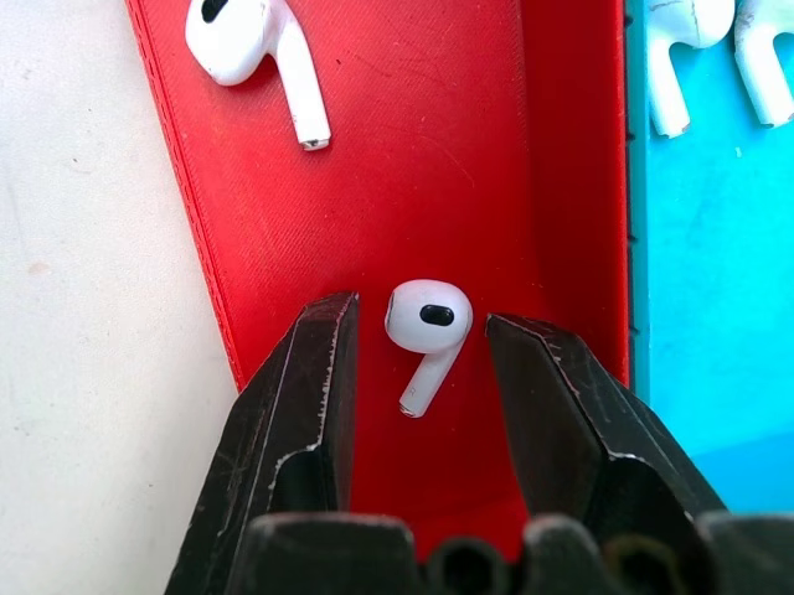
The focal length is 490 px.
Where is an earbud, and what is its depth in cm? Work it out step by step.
Location: (428, 315)
Endpoints: (388, 332), (454, 360)
Size in pixels = sqrt((454 - 388)^2 + (360 - 332)^2) = 72 px
Actual size: about 1.6 cm
Distance from the camera = focal length * actual size / size in pixels = 490 * 1.6 / 72 = 10.9 cm
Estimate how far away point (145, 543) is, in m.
0.115
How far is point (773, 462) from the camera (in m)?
0.122
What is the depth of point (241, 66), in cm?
8.4
